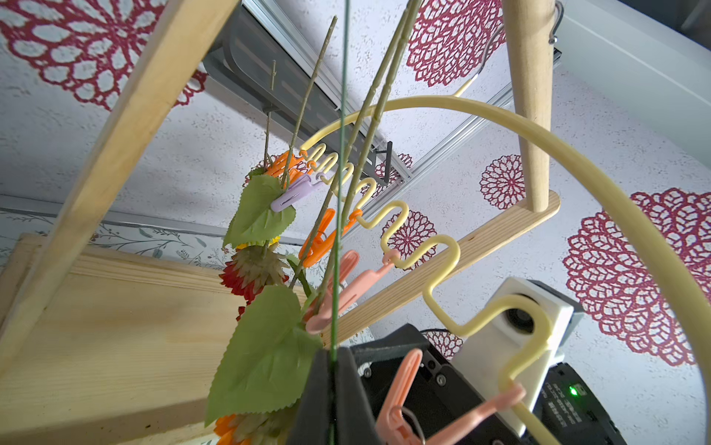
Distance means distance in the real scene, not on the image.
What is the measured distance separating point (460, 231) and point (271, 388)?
31.97 inches

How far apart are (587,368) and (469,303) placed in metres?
0.291

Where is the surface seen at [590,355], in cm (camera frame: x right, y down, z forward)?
(64.9, 32.2, 63.7)

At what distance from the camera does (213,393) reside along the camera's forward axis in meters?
0.174

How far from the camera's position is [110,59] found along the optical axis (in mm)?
297

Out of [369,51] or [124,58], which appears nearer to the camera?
[124,58]

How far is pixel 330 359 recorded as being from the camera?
8.7 cm

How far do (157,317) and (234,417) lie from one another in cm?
28.2

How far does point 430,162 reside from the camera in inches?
35.12

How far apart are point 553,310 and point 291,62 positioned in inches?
15.96

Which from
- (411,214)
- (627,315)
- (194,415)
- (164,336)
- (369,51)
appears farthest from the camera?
(411,214)

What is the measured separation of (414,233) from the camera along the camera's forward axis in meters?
0.917

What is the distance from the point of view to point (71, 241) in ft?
0.521

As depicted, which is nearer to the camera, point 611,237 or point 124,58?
point 124,58

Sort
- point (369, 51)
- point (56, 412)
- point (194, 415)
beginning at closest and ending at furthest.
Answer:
point (56, 412) < point (194, 415) < point (369, 51)

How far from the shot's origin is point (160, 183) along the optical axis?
0.474 metres

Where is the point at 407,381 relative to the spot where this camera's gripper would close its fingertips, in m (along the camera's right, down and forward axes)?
(0.036, 0.027, 0.033)

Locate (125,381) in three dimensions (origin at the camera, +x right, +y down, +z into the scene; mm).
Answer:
(-275, 196, 322)

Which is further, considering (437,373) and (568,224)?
(568,224)

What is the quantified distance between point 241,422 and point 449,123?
87.4 centimetres

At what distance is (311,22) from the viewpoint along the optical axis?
0.377 m

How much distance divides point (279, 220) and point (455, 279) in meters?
0.717

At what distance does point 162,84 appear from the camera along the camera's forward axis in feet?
0.388

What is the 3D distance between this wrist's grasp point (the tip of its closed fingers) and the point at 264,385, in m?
0.105

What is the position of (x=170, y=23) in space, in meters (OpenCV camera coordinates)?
(-0.071, -0.078, 0.105)

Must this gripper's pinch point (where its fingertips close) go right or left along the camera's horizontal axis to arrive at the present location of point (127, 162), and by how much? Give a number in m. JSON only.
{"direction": "left", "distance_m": 0.117}

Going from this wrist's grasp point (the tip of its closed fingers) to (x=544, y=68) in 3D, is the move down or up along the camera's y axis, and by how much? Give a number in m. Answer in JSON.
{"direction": "up", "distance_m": 0.164}
